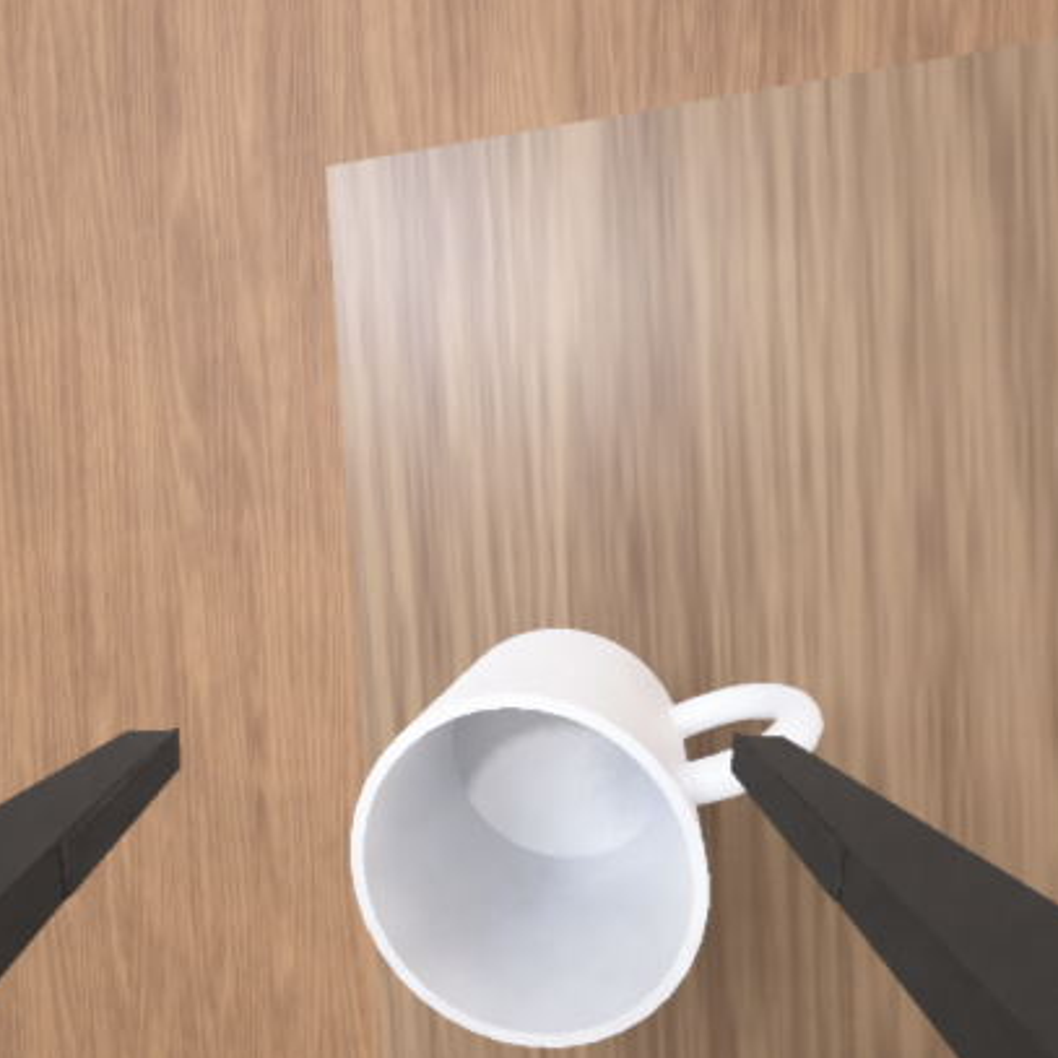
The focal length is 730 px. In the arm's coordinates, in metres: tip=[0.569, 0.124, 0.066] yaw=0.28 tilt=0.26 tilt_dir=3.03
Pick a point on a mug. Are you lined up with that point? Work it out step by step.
Mug: pixel (549, 838)
Where the gripper would land: (488, 707)
Offset right in the picture ≈ 0.005 m
Offset up in the picture ≈ -0.070 m
Picture right, in the arm's axes = (cos(yaw), sin(yaw)) = (cos(0.28), sin(0.28)) = (0.961, 0.276)
Picture up, in the arm's axes = (-sin(yaw), cos(yaw)) = (-0.276, 0.961)
Move = offset right × picture right + offset up × picture up = 0.005 × (0.961, 0.276) + (-0.070) × (-0.276, 0.961) = (0.024, -0.066) m
New position = tip + move = (0.569, 0.124) + (0.024, -0.066) = (0.593, 0.058) m
Length of the move = √(0.024² + (-0.066)²) = 0.070 m
Lined up (within 0.02 m)? 0.070 ≥ 0.02, so no
